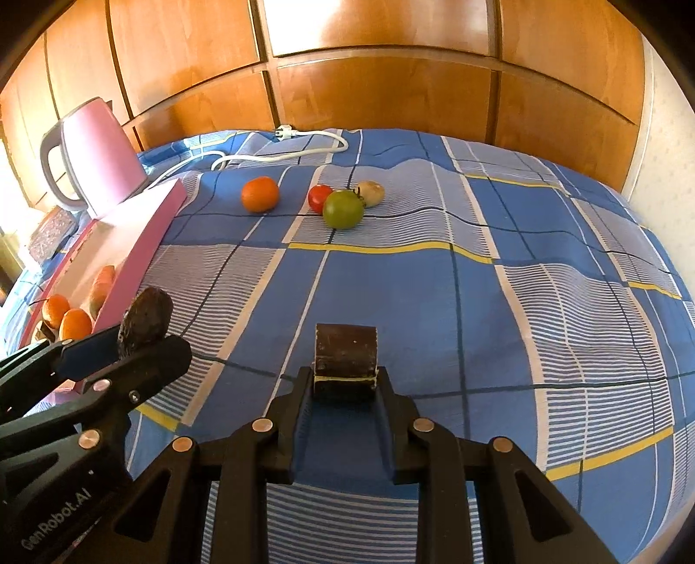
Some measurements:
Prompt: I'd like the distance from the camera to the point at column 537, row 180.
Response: 256 millimeters

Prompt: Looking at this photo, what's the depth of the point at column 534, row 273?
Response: 161 millimeters

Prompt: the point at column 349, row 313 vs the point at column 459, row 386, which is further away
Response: the point at column 349, row 313

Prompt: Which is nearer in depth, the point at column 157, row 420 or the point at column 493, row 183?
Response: the point at column 157, row 420

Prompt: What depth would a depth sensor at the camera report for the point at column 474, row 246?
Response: 186 millimeters

